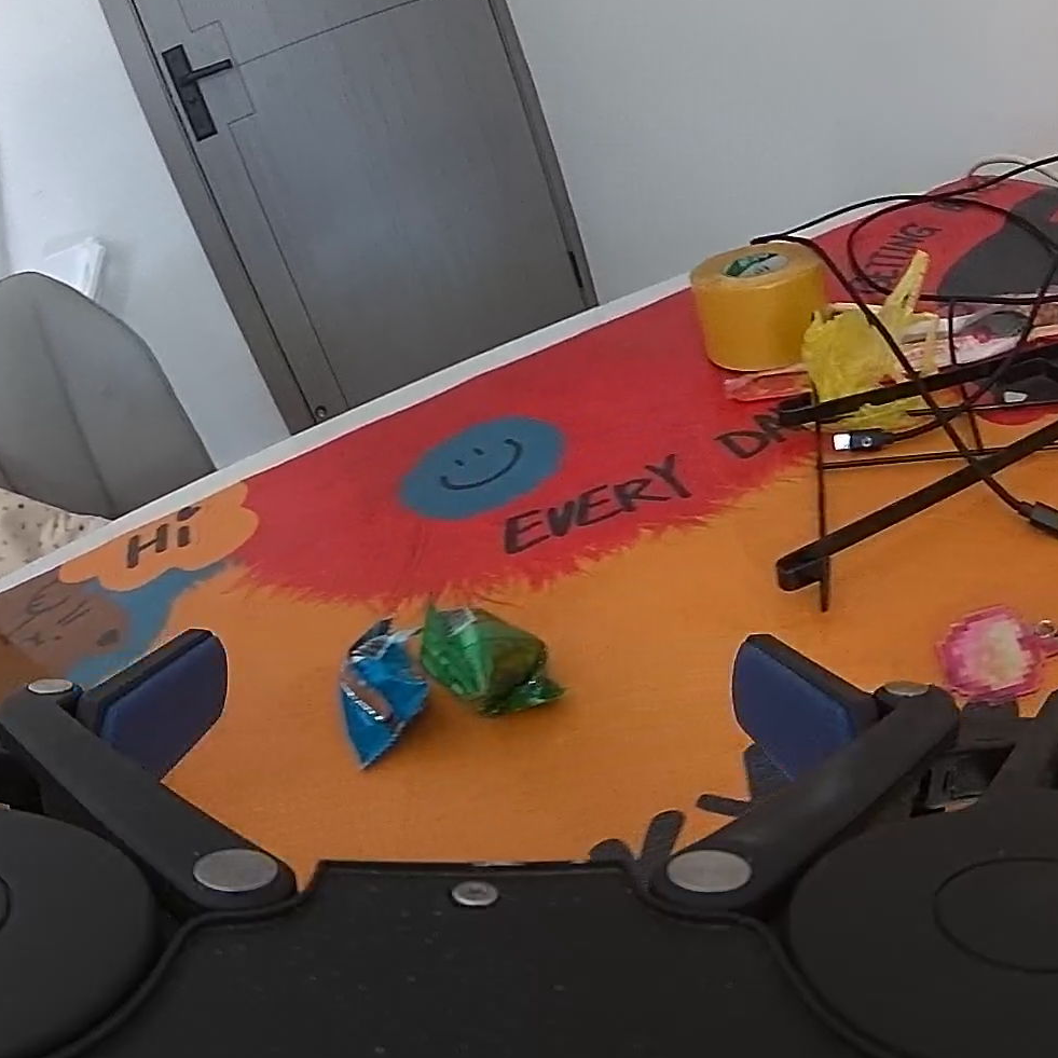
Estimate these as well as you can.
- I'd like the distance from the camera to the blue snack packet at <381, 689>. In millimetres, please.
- Approximately 290 mm.
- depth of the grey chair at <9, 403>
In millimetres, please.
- Approximately 876 mm.
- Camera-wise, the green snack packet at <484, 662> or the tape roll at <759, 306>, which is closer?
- The green snack packet.
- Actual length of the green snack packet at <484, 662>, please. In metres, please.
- Approximately 0.057 m.
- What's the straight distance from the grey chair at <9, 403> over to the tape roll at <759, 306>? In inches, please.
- Approximately 34.0 in.
